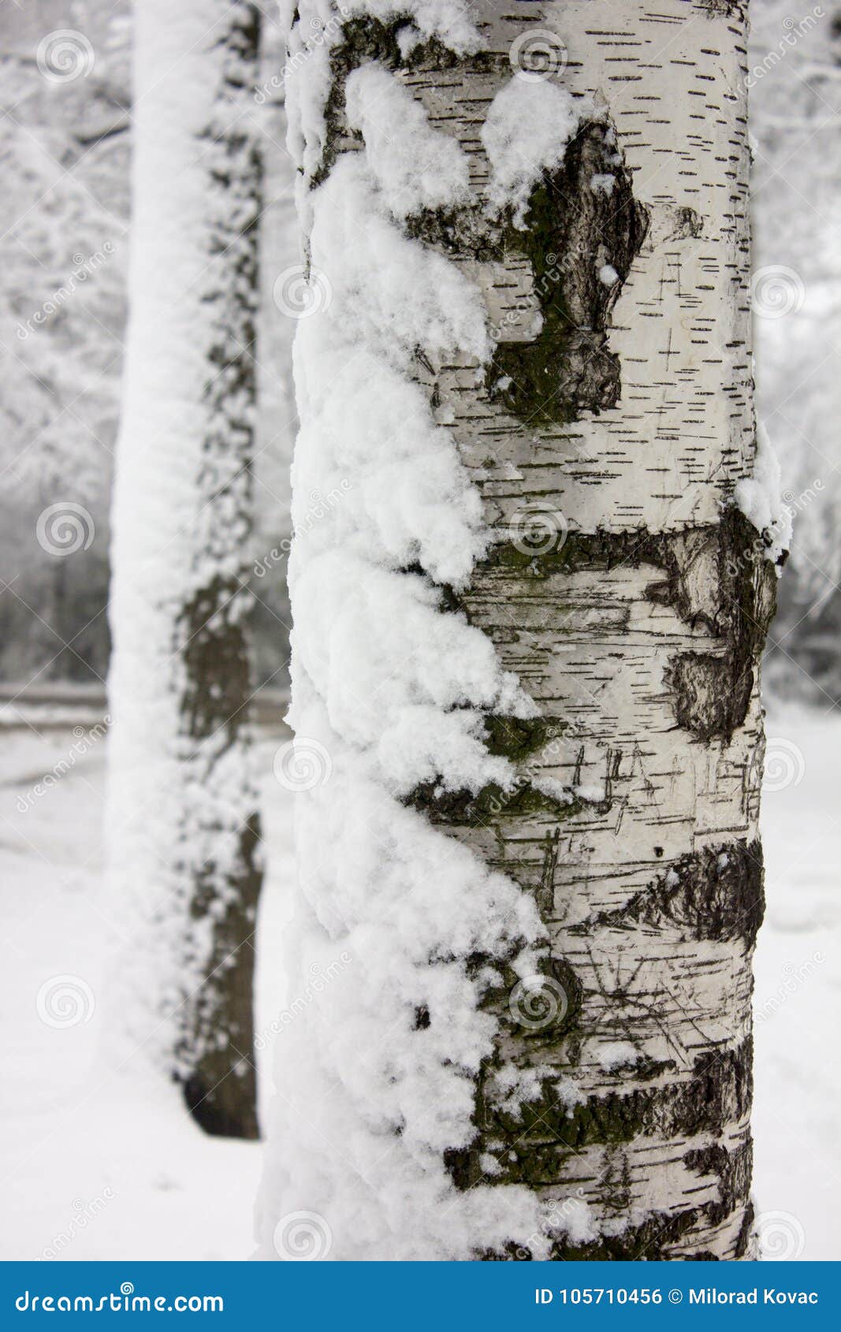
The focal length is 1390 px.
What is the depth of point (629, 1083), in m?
0.899
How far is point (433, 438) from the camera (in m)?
0.898
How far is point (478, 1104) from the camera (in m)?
0.890
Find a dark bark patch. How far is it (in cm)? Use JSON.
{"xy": [697, 596], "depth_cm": 91.6}
